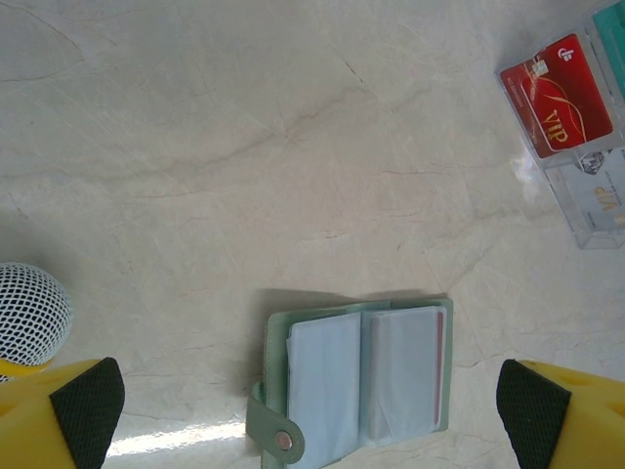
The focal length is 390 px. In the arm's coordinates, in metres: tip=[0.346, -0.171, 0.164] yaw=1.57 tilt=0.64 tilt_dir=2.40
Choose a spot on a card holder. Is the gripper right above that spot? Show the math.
Card holder: at (268, 407)
Going straight down, the gripper lands at: (197, 298)
Error right in the image ≈ 0.032 m
Error up in the image ≈ -0.059 m
Image right, in the arm's axes = (cos(yaw), sin(yaw)) = (cos(1.57), sin(1.57)) = (0.001, 1.000)
Image up, in the arm's axes = (-sin(yaw), cos(yaw)) = (-1.000, 0.001)
Move = error right × image right + error up × image up = 0.032 × (0.001, 1.000) + (-0.059) × (-1.000, 0.001) = (0.059, 0.032) m
Goal = tip + move = (0.346, -0.171) + (0.059, 0.032) = (0.405, -0.139) m
Length of the move = √(0.059² + 0.032²) = 0.067 m
Lined up (within 0.02 m)? 0.067 ≥ 0.02, so no
